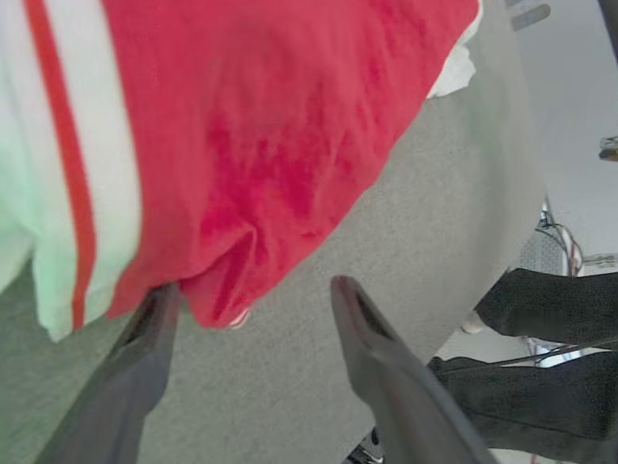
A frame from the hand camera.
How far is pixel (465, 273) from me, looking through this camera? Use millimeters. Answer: Approximately 297 millimeters
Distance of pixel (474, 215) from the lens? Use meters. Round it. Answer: Approximately 0.31 meters
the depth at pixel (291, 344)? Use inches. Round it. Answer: Approximately 7 inches
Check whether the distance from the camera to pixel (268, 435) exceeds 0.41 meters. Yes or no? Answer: No
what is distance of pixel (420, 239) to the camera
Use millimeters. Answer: Approximately 254 millimeters
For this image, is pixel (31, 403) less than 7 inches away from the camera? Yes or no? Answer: Yes
